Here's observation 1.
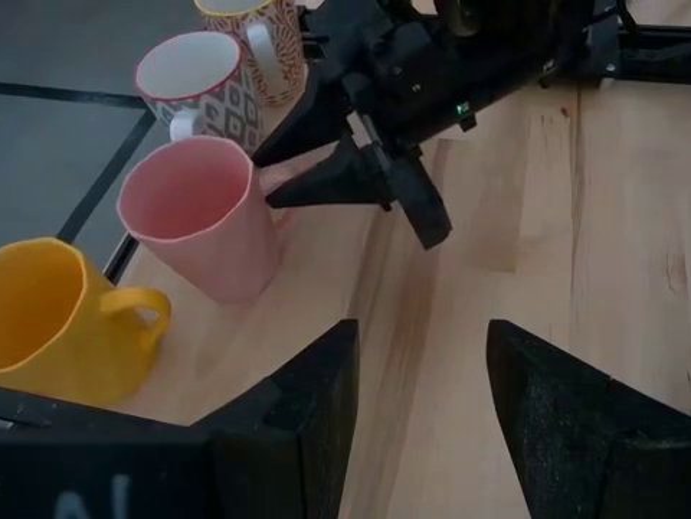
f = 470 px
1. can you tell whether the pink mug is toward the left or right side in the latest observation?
Left.
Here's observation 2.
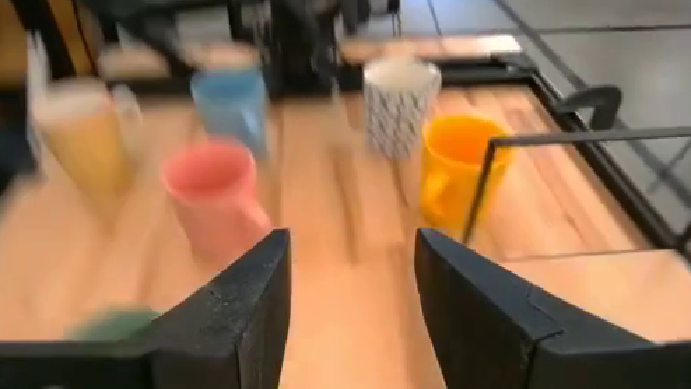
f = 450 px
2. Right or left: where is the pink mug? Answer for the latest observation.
Left.
